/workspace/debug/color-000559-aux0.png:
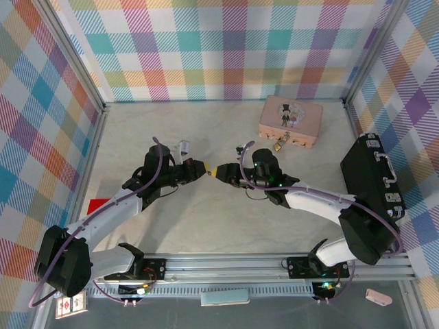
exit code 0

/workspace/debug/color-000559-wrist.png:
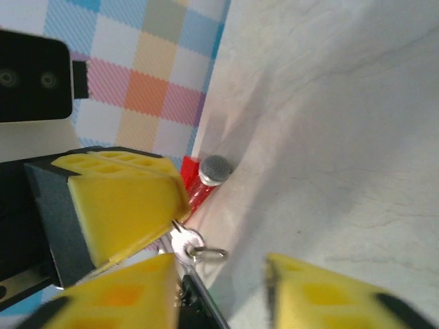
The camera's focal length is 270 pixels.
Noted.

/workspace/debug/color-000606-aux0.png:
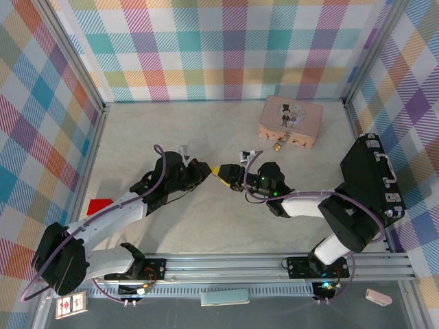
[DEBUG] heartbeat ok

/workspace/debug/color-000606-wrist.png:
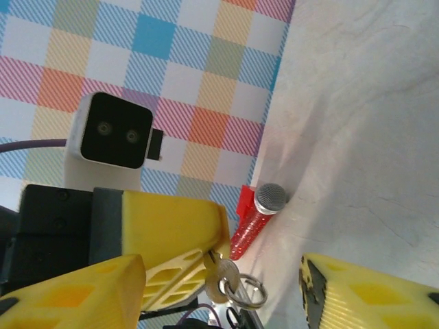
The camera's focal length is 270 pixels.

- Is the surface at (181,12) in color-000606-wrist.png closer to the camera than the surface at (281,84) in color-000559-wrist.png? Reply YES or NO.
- NO
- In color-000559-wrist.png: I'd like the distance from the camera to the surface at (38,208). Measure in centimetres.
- approx. 11.9cm
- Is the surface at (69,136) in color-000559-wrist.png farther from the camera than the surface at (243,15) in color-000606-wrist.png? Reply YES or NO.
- NO
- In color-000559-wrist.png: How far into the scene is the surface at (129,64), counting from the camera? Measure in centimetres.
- approx. 59.7cm
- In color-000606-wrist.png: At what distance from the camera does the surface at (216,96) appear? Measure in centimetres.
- approx. 66.6cm
